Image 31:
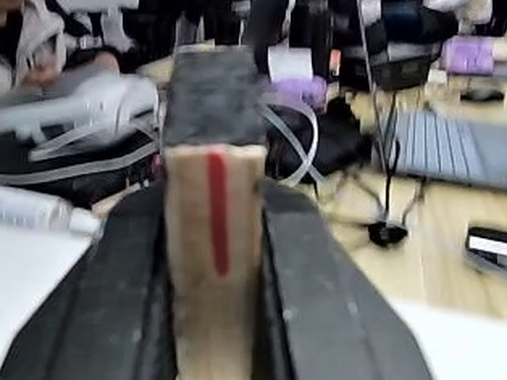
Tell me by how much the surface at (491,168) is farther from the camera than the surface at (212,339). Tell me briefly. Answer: Approximately 66.2 centimetres.
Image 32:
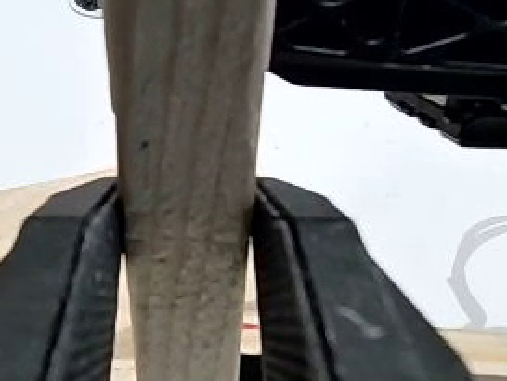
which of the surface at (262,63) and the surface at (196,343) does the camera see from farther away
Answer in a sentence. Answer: The surface at (196,343) is the more distant one.
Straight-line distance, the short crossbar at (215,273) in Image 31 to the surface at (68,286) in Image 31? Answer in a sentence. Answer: I get 2.0 centimetres.
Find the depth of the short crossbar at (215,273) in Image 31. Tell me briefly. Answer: About 7.0 centimetres from the camera.
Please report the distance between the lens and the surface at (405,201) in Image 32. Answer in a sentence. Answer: It's 35.1 centimetres away.
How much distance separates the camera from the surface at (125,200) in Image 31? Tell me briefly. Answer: About 7.9 centimetres.
